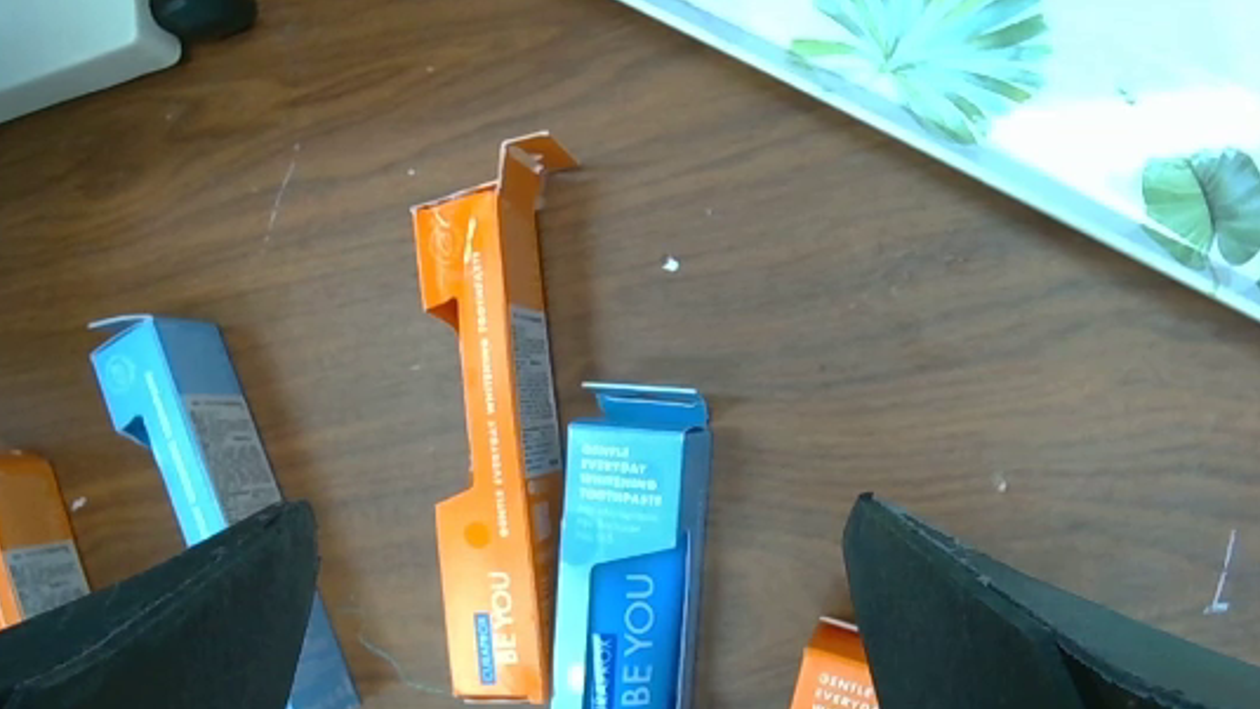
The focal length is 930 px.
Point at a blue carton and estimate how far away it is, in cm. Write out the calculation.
Position in the image: (639, 462)
Endpoints: (555, 664), (693, 674)
Apparent span = sqrt((693 - 555)**2 + (674 - 664)**2) = 138 px
Real span ~ 4.4 cm
Distance = focal length * real span / apparent span = 930 * 4.4 / 138 = 29.7 cm
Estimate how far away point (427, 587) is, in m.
0.34
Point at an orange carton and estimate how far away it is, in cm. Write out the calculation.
Position in the image: (476, 234)
Endpoints: (472, 698), (494, 182)
Apparent span = sqrt((494 - 472)**2 + (698 - 182)**2) = 516 px
Real span ~ 16.0 cm
Distance = focal length * real span / apparent span = 930 * 16.0 / 516 = 28.8 cm
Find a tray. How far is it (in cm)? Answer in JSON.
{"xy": [1072, 15], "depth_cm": 25.7}
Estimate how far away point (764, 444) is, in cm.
29.4
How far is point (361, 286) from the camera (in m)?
0.34
